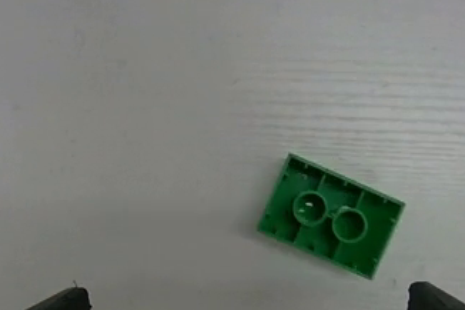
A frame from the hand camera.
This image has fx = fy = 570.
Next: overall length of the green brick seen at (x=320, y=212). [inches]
~1.9in
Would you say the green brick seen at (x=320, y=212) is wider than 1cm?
yes
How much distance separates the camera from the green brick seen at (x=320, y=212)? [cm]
~21.6cm
